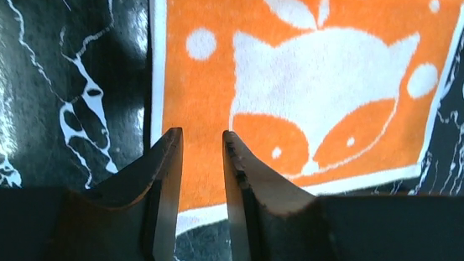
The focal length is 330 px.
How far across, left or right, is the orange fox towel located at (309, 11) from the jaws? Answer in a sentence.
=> The sideways correction needed to align the end effector with the orange fox towel located at (309, 11) is 6.5 centimeters to the right.
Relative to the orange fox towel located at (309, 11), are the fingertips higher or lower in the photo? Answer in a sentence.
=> The fingertips are lower in the photo.
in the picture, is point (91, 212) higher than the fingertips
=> Nope.
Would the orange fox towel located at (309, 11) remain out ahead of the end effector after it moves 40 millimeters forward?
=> yep
